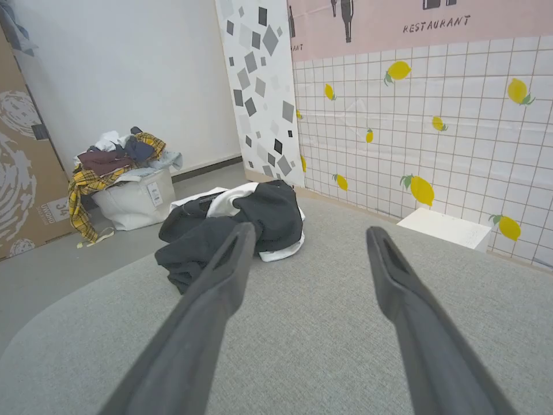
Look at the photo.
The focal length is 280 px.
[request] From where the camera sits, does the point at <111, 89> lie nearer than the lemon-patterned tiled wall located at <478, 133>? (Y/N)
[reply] N
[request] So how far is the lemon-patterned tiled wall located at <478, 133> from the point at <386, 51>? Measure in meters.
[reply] 0.351 m
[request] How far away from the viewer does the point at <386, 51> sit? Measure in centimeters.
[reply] 79.6 cm
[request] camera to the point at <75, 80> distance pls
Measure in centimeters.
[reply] 144.7 cm
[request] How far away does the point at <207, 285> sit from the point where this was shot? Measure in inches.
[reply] 3.1 in
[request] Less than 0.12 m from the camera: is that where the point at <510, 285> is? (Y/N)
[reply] N
